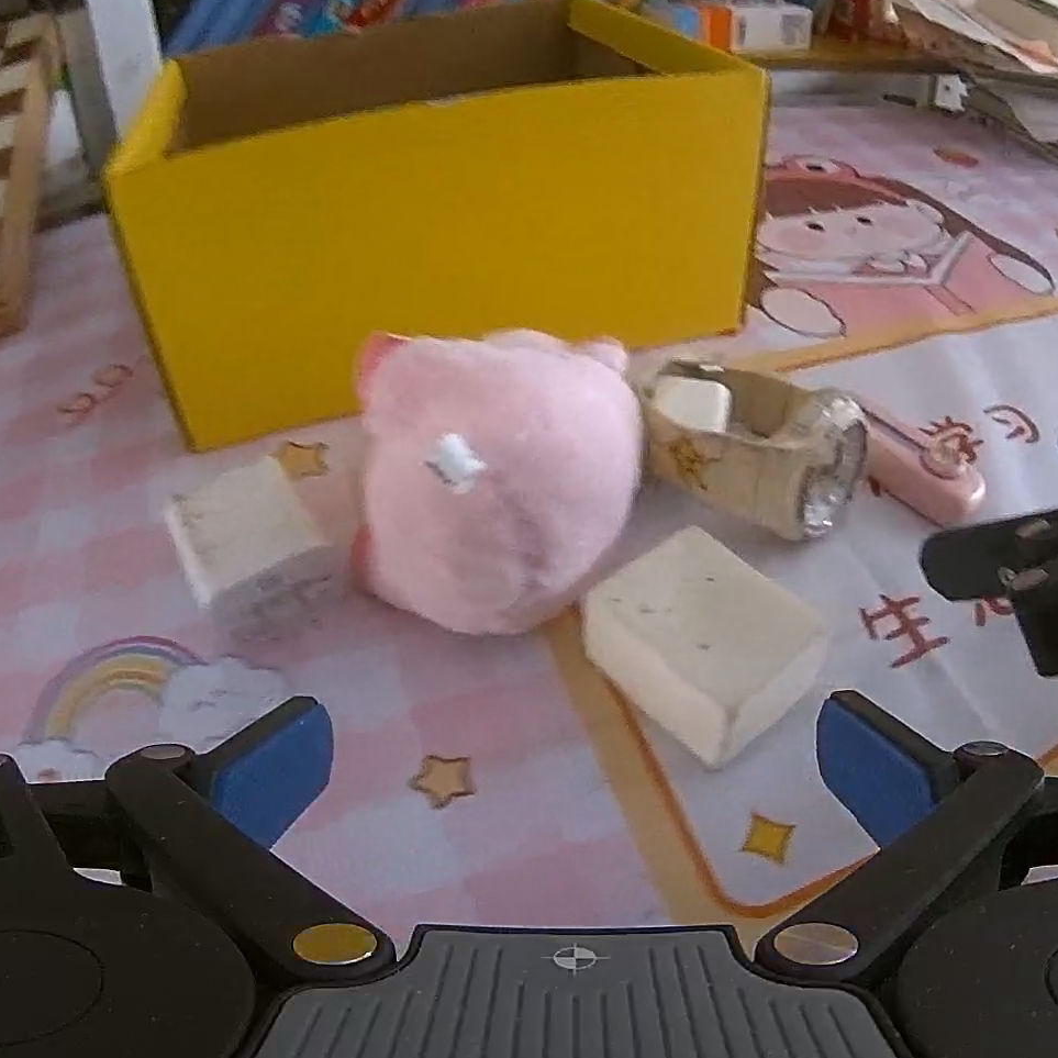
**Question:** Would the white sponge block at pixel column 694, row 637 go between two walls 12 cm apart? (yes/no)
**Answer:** yes

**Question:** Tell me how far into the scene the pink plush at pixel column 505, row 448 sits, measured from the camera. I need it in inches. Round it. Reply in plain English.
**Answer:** The pink plush at pixel column 505, row 448 has a depth from the camera of 7 in.

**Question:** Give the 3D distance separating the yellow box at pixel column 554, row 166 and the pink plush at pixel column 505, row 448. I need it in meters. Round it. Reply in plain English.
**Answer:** The segment joining the yellow box at pixel column 554, row 166 and the pink plush at pixel column 505, row 448 has a length of 0.13 m.

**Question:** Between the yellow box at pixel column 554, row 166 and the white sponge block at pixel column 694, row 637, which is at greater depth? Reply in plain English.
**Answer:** Of the yellow box at pixel column 554, row 166 and the white sponge block at pixel column 694, row 637, the one sitting further away is the yellow box.

